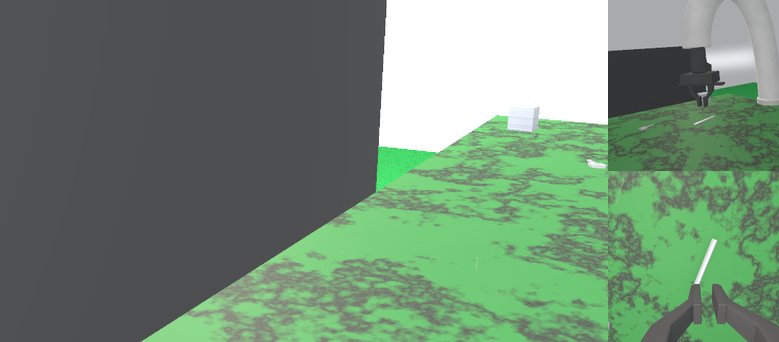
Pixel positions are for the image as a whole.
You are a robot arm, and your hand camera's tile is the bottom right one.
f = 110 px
Depth to the spot at pixel [705, 311], please. (Unit: meters)
0.166 metres.
What's the depth of the spot at pixel [656, 280] in this frame, in meters?
0.154 metres.
How far apart, point to point, are the spot at pixel [656, 280] and the spot at pixel [762, 247], in meters?
0.145 metres.
I want to know how far the spot at pixel [662, 258] is from the camera. (Unit: meters)
0.146 metres.
Compute the norm of the vector from the spot at pixel [676, 292] to the spot at pixel [705, 311]. (Unit: meters)
0.052 metres.
How much distance separates the camera from the spot at pixel [671, 249], in meters?
0.143 metres.
What's the camera's distance to the spot at pixel [762, 247], in meters?
0.141 metres.
how far away is the spot at pixel [676, 292] from the camera in this shot
(Unit: meters)
0.158 metres.
